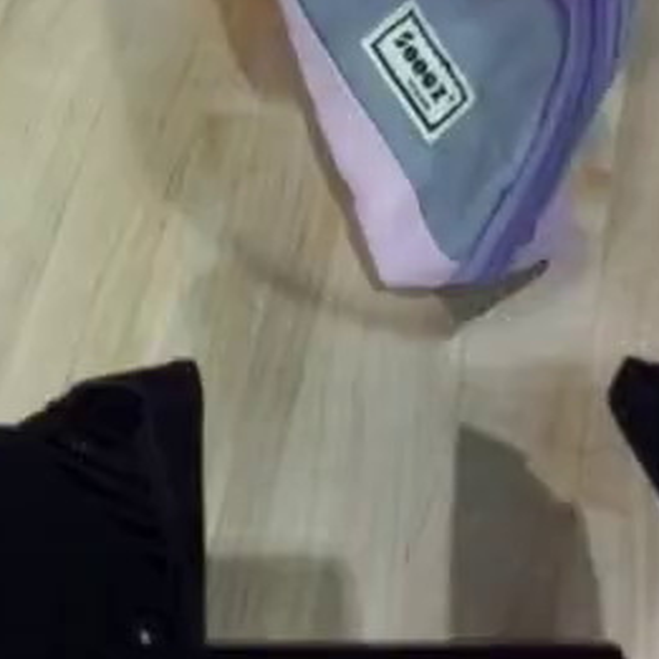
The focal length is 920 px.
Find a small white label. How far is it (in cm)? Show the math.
Position in the image: (422, 79)
Endpoints: (387, 21), (454, 122)
Span in the image = sqrt((454 - 387)^2 + (122 - 21)^2) = 121 px
Physical span: about 3.9 cm
Depth = focal length * physical span / span in the image = 920 * 3.9 / 121 = 29.7 cm
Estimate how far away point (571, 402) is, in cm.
30.0
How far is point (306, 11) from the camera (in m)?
0.310
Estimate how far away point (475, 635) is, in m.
0.273
